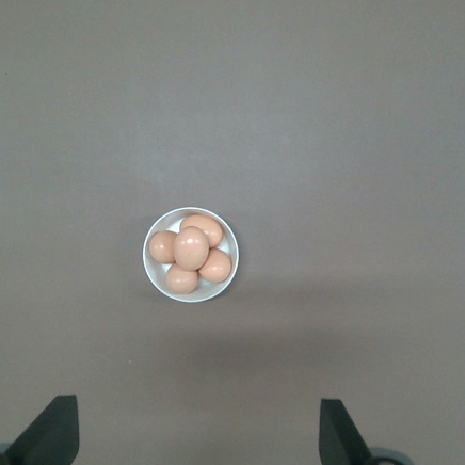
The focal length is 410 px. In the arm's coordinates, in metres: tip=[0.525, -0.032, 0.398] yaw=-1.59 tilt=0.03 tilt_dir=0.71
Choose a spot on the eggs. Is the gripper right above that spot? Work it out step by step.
Eggs: pixel (192, 255)
Where the gripper would land: (224, 279)
Error right in the image ≈ -0.039 m
Error up in the image ≈ 0.031 m
Image right, in the arm's axes = (cos(yaw), sin(yaw)) = (cos(-1.59), sin(-1.59)) = (-0.019, -1.000)
Image up, in the arm's axes = (-sin(yaw), cos(yaw)) = (1.000, -0.019)
Move = error right * image right + error up * image up = -0.039 * (-0.019, -1.000) + 0.031 * (1.000, -0.019) = (0.032, 0.038) m
Target = tip + move = (0.525, -0.032) + (0.032, 0.038) = (0.557, 0.006) m
Distance to move = sqrt(0.032^2 + 0.038^2) = 0.050 m
Lined up (within 0.02 m)? 0.050 >= 0.02, so no
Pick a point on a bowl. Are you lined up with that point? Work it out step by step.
Bowl: pixel (155, 275)
Where the gripper would land: (224, 279)
Error right in the image ≈ -0.088 m
Error up in the image ≈ 0.004 m
Image right, in the arm's axes = (cos(yaw), sin(yaw)) = (cos(-1.59), sin(-1.59)) = (-0.019, -1.000)
Image up, in the arm's axes = (-sin(yaw), cos(yaw)) = (1.000, -0.019)
Move = error right * image right + error up * image up = -0.088 * (-0.019, -1.000) + 0.004 * (1.000, -0.019) = (0.006, 0.088) m
Target = tip + move = (0.525, -0.032) + (0.006, 0.088) = (0.531, 0.056) m
Distance to move = sqrt(0.006^2 + 0.088^2) = 0.088 m
Lined up (within 0.02 m)? 0.088 >= 0.02, so no
